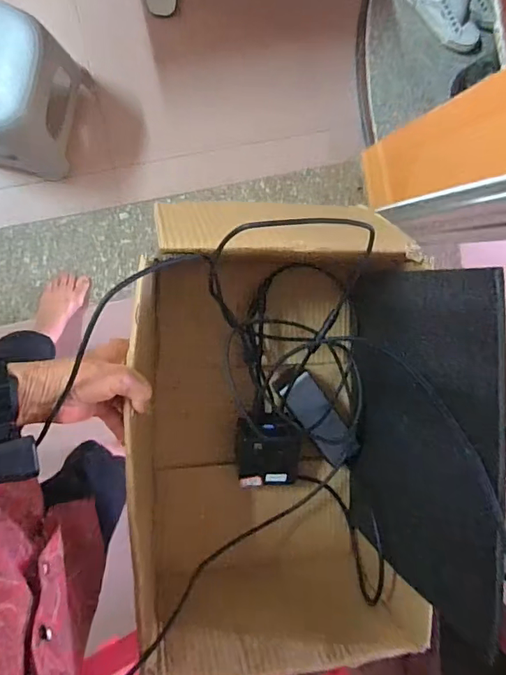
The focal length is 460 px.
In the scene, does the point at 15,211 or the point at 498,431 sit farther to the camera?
the point at 15,211

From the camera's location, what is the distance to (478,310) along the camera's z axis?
42.6 centimetres

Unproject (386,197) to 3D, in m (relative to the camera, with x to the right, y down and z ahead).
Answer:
(0.350, -0.376, 1.197)

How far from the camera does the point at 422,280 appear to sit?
1.603 ft

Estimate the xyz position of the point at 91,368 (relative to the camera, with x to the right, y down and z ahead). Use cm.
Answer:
(-14.6, 2.6, 41.4)

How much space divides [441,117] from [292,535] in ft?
2.649

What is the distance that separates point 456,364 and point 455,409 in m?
0.045

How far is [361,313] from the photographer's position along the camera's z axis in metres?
0.599

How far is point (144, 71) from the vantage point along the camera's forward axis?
1.149 m

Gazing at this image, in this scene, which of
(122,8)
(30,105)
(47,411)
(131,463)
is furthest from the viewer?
(122,8)

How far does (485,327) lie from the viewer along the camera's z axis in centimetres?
42.1

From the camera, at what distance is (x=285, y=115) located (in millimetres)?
1658

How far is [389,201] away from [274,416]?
80.8 cm

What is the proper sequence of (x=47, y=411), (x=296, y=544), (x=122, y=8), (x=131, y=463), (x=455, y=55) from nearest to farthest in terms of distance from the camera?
(x=47, y=411) → (x=131, y=463) → (x=296, y=544) → (x=122, y=8) → (x=455, y=55)

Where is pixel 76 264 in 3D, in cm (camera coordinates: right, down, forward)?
(-47.4, -19.8, 119.3)

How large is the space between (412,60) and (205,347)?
1.116 m

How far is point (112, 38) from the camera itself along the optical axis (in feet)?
3.675

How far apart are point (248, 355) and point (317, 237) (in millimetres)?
184

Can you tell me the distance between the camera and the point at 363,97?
1235 mm

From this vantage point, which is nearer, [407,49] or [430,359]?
[430,359]

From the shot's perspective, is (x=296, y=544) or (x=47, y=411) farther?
(x=296, y=544)

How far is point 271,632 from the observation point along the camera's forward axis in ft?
2.078

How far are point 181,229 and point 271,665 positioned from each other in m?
0.451
